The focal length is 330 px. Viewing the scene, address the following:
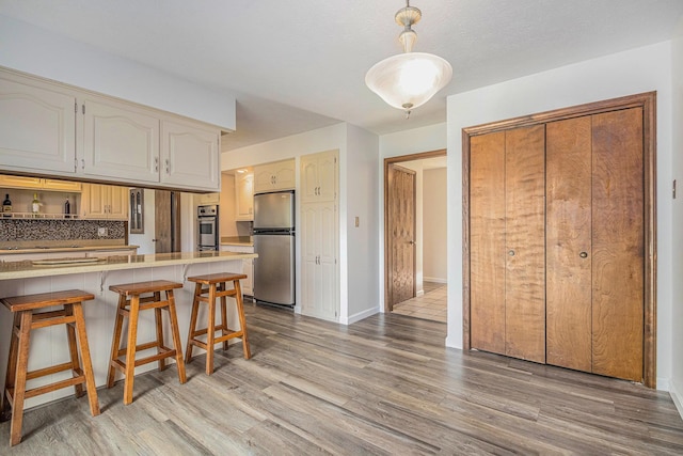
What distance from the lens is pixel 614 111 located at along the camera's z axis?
2438 millimetres

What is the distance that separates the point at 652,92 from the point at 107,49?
3.87 meters

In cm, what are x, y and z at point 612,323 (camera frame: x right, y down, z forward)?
(203, 71, 246)

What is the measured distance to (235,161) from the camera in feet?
17.5

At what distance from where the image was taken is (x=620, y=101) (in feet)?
7.86

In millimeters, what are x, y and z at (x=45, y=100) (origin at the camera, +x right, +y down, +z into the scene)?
(-1970, -845, 2180)

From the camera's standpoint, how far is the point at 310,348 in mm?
3164

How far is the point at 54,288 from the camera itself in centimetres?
219

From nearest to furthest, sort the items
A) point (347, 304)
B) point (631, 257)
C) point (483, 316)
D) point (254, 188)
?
point (631, 257) → point (483, 316) → point (347, 304) → point (254, 188)

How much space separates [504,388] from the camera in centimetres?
236

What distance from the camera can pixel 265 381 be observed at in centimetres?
246

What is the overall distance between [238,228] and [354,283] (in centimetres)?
284

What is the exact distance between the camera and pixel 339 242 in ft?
13.3

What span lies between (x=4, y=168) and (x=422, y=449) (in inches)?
117

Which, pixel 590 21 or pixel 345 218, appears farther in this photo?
pixel 345 218

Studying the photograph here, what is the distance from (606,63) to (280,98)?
2693 mm

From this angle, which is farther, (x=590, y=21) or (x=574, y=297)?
(x=574, y=297)

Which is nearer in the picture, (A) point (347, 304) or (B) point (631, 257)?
(B) point (631, 257)

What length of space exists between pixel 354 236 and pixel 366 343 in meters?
1.33

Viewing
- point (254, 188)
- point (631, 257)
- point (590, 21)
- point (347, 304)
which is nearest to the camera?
point (590, 21)

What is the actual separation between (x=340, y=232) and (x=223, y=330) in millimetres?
1736

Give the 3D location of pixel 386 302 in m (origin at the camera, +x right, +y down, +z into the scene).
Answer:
(0.63, 1.03, 4.53)

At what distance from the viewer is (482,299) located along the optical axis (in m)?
3.03
